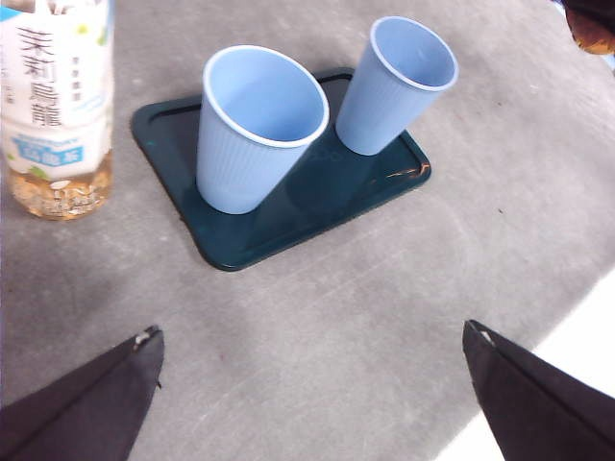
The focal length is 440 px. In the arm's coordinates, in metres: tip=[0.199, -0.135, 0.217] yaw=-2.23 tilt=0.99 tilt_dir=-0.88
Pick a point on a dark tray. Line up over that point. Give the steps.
Dark tray: at (333, 184)
Where the gripper would land: (217, 444)
Error right in the image ≈ 0.078 m
Error up in the image ≈ 0.224 m
Image right, in the arm's axes = (cos(yaw), sin(yaw)) = (cos(-2.23), sin(-2.23)) = (-0.612, -0.790)
Image up, in the arm's axes = (-sin(yaw), cos(yaw)) = (0.790, -0.612)
Move = error right * image right + error up * image up = 0.078 * (-0.612, -0.790) + 0.224 * (0.790, -0.612) = (0.129, -0.199) m
Target = tip + move = (0.199, -0.135) + (0.129, -0.199) = (0.328, -0.334) m
Distance to move = sqrt(0.129^2 + (-0.199)^2) = 0.237 m
Lined up already (within 0.02 m)? 0.237 >= 0.02, so no
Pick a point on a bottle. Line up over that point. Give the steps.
Bottle: at (56, 50)
Where the gripper would land: (217, 444)
Error right in the image ≈ -0.109 m
Error up in the image ≈ 0.126 m
Image right, in the arm's axes = (cos(yaw), sin(yaw)) = (cos(-2.23), sin(-2.23)) = (-0.612, -0.790)
Image up, in the arm's axes = (-sin(yaw), cos(yaw)) = (0.790, -0.612)
Move = error right * image right + error up * image up = -0.109 * (-0.612, -0.790) + 0.126 * (0.790, -0.612) = (0.166, 0.009) m
Target = tip + move = (0.199, -0.135) + (0.166, 0.009) = (0.365, -0.126) m
Distance to move = sqrt(0.166^2 + 0.009^2) = 0.166 m
Lined up already (within 0.02 m)? 0.166 >= 0.02, so no
